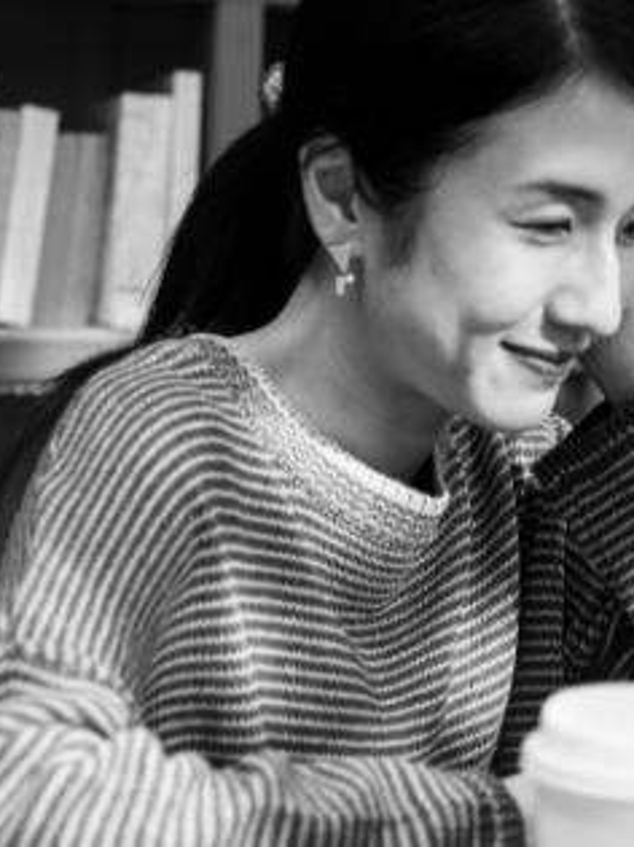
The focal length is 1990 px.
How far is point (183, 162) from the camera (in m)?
2.277
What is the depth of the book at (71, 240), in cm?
227.5
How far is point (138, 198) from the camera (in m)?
2.277
